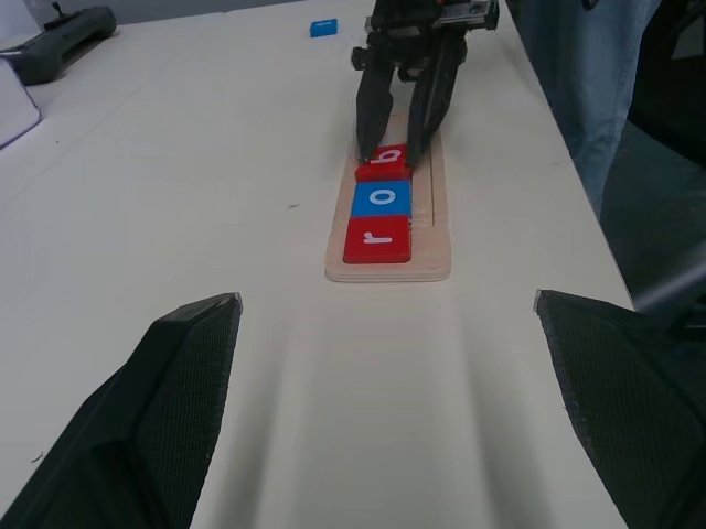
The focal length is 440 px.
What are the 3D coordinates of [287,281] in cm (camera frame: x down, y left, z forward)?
(0.8, 3.3, 21.5)

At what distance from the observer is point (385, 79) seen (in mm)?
275

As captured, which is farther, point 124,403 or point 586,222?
point 586,222

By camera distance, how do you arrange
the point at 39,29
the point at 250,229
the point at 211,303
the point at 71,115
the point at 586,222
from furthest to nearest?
the point at 39,29, the point at 71,115, the point at 250,229, the point at 586,222, the point at 211,303

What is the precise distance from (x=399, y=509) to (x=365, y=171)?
0.178m

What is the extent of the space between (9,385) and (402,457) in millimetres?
177

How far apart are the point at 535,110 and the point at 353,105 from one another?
0.442 feet

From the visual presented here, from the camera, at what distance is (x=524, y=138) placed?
0.907 feet

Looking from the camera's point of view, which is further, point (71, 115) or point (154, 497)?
point (71, 115)

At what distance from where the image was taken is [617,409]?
0.074 metres

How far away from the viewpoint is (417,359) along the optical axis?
0.566 ft

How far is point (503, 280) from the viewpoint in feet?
0.642

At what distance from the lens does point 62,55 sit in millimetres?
513

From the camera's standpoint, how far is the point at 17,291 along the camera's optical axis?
0.237 metres

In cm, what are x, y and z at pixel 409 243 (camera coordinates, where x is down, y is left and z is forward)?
(-1.1, -2.7, 21.1)

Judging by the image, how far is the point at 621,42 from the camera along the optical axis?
67.3cm

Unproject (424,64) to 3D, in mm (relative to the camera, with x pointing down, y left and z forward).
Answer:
(-124, -43, 264)

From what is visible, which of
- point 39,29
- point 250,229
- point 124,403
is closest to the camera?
point 124,403

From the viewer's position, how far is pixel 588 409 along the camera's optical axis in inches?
3.23

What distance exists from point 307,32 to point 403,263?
40.3cm

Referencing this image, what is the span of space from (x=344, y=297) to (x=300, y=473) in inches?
3.16

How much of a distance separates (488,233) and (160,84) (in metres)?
0.388
